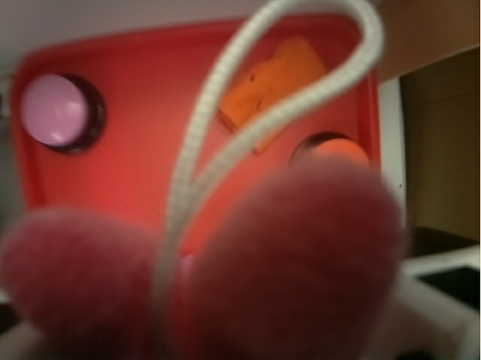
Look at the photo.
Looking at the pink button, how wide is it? about 66 mm
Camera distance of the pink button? about 226 mm
